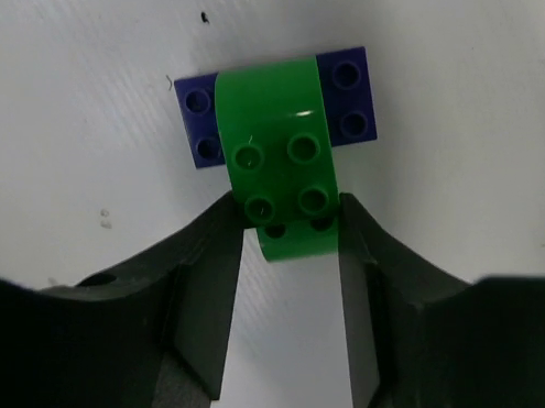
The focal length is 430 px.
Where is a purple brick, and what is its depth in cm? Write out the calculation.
Location: (347, 97)
Edges: (340, 51), (354, 142)
Span in pixels = sqrt((354 - 340)^2 + (142 - 51)^2) = 92 px
Actual span: about 3.0 cm
Depth = focal length * actual span / span in pixels = 430 * 3.0 / 92 = 14.0 cm
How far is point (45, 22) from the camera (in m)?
0.151
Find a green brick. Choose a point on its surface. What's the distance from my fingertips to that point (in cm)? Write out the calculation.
Where the fingertips would meet: at (289, 202), depth: about 14.9 cm
Green brick: at (271, 121), depth: about 12.3 cm
Forward = object depth - fingertip depth = 12.3 - 14.9 = -2.6 cm
Right of the fingertips: about -0.4 cm
Down from the fingertips: about -2.6 cm
Distance = sqrt(forward^2 + right^2 + down^2) = sqrt((-2.6)^2 + (-0.4)^2 + (-2.6)^2) = 3.7 cm
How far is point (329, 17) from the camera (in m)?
0.150
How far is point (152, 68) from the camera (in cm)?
15.6
